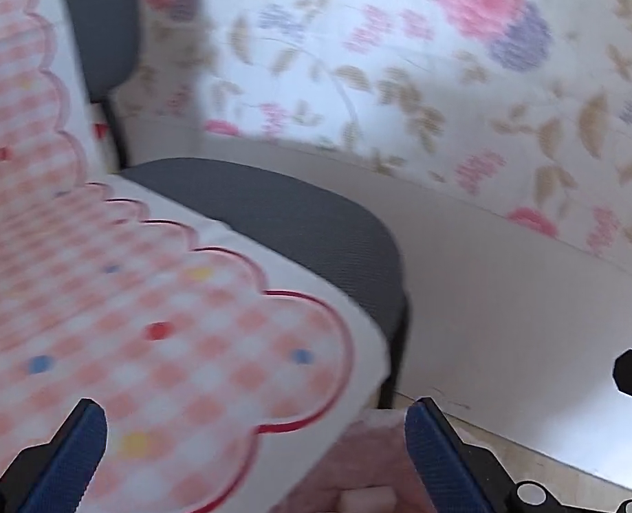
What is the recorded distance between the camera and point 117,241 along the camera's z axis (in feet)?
1.009

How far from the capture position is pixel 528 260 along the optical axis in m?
0.543

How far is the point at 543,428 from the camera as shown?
25.82 inches

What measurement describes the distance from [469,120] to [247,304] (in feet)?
1.305

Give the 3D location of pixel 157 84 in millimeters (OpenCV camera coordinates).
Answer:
(-275, -316, 683)

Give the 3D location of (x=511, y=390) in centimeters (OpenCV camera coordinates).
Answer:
(34.6, 22.0, 65.2)

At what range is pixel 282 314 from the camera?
249mm

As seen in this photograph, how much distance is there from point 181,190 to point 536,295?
0.496 m

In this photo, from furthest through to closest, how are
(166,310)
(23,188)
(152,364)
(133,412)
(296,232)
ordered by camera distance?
1. (23,188)
2. (296,232)
3. (166,310)
4. (152,364)
5. (133,412)

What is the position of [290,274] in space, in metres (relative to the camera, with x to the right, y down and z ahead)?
(-0.017, 0.012, 0.278)

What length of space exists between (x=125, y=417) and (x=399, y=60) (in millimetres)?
502

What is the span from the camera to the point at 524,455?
0.684m

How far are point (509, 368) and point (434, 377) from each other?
0.142 m

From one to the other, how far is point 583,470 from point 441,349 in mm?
427

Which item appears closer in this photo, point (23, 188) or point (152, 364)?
point (152, 364)

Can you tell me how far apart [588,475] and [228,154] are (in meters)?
0.934

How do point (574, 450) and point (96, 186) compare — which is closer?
point (96, 186)

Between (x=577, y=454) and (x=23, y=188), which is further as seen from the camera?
(x=577, y=454)

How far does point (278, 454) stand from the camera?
189 mm

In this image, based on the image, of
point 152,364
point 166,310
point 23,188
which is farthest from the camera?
point 23,188

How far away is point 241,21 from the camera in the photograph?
0.560 metres

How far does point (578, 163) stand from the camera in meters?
0.450

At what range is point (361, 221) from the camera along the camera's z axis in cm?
34.6
